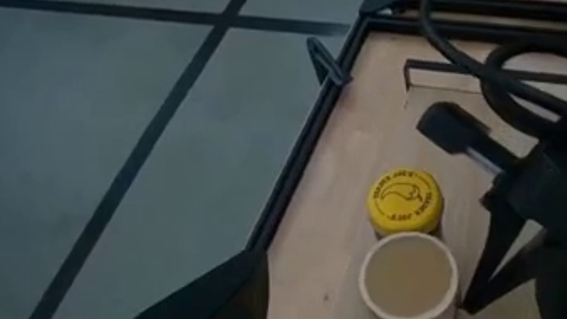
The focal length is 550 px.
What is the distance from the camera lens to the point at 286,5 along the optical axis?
2.253 metres

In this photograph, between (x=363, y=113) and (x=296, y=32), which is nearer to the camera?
(x=363, y=113)

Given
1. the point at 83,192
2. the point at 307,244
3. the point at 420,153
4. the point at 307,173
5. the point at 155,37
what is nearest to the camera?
the point at 420,153

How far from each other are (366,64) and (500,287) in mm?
520

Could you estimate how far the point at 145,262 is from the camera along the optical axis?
1.656m

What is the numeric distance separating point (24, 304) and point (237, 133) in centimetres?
81.8

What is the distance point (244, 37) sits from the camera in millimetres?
2189

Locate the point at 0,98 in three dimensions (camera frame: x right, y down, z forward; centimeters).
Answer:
(-112.4, -24.3, 235.5)

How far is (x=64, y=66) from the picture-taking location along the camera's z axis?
237.8cm

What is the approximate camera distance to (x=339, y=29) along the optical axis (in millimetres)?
2080

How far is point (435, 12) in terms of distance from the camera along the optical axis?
80.5 centimetres

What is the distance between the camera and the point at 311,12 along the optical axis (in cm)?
218.4

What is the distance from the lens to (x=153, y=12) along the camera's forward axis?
2457 mm

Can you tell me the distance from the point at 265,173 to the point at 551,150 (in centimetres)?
151.1

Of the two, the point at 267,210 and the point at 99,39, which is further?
the point at 99,39

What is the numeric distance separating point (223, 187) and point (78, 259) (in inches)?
19.21

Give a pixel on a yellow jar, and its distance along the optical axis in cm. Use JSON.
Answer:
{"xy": [403, 200], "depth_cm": 33.9}

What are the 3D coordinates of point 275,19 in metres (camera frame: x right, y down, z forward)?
(-0.022, -0.558, 2.216)
